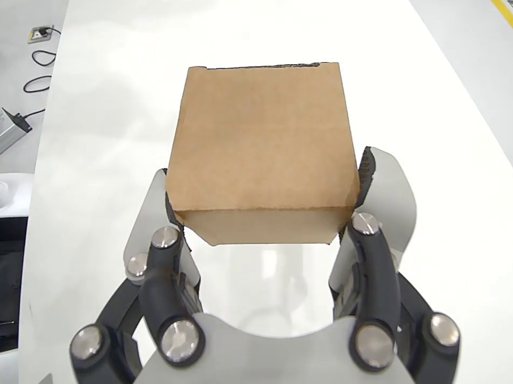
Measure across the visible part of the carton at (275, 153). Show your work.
True size ≈ 7.7 cm
Edge pixels: (170, 156), (353, 152)
Size in the image = √((353 - 170)² + (156 - 152)²) = 183 px
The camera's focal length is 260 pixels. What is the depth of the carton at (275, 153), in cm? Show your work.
Distance from the camera = focal length × true size / size in the image = 260 × 7.7 / 183 = 10.9 cm
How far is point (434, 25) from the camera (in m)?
1.449
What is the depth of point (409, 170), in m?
0.323
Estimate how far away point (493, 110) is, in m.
1.225
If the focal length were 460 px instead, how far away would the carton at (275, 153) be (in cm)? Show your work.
Distance from the camera = focal length × true size / size in the image = 460 × 7.7 / 183 = 19.4 cm
